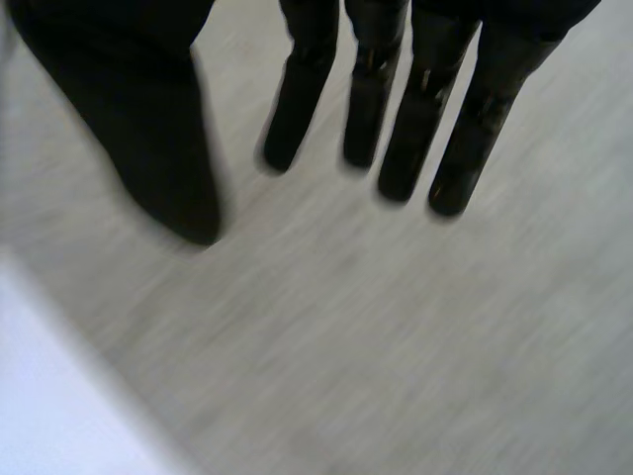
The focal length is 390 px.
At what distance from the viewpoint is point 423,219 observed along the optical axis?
0.604m

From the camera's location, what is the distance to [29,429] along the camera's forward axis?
42.2 centimetres

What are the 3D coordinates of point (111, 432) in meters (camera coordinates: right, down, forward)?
(-0.269, 0.265, 0.515)

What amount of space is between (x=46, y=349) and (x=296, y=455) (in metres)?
0.385

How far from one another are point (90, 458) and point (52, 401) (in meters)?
0.088

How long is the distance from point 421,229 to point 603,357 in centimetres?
30.9

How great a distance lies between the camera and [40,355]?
1.730ft

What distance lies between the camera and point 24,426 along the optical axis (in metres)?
0.422

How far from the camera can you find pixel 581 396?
0.537m

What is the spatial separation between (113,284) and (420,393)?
501 mm

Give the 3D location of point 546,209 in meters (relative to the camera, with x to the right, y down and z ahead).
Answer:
(0.356, -0.038, 0.591)

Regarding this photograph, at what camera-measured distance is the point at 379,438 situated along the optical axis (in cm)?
54.8

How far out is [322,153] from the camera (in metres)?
0.636

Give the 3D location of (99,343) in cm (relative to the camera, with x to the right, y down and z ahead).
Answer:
(-33.3, 17.1, 60.4)

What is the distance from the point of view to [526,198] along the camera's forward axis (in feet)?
1.956

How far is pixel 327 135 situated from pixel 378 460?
49.5 cm

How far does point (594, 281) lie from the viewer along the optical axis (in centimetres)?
56.5

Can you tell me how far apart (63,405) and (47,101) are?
1.729 feet
